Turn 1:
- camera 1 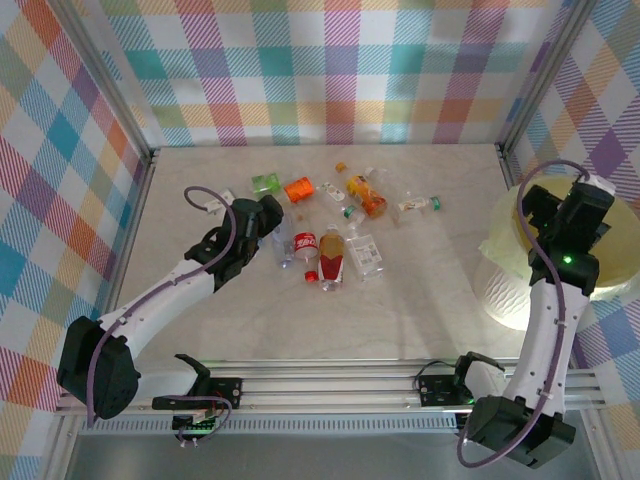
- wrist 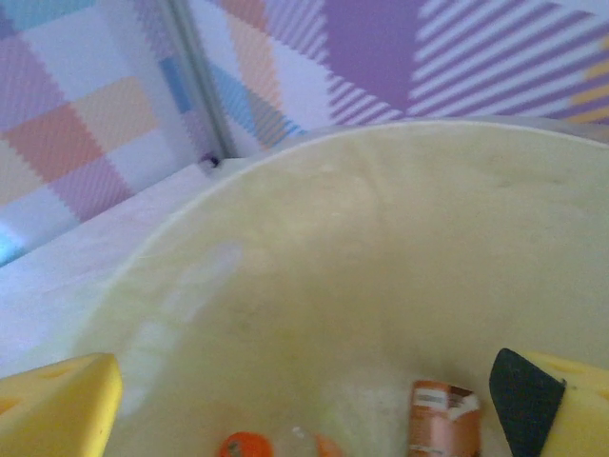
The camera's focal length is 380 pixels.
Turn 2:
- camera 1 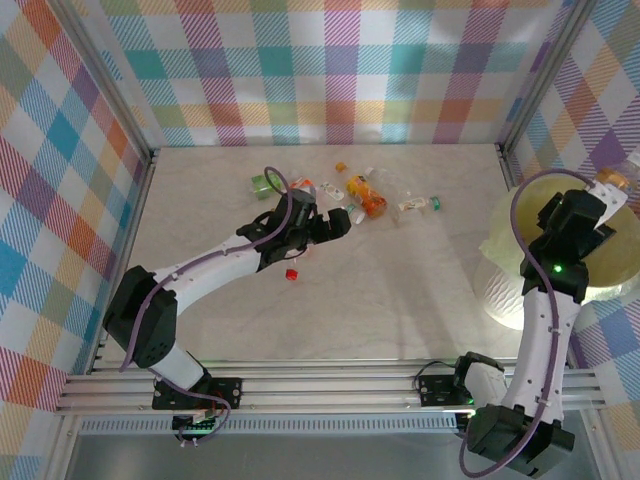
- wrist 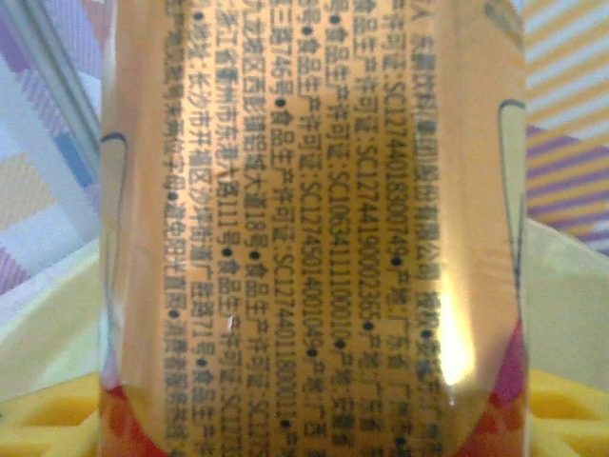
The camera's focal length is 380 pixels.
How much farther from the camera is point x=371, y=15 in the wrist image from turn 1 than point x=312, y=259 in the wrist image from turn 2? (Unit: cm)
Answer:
17.6
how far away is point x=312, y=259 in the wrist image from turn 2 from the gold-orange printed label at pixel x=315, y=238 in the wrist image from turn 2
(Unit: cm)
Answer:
0.3
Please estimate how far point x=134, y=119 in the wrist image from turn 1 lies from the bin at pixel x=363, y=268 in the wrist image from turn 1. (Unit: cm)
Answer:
45.7
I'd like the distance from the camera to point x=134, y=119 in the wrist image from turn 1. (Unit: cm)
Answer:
54.3
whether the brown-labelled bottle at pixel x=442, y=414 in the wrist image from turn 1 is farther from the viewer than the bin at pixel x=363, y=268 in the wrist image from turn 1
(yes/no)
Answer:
Yes.
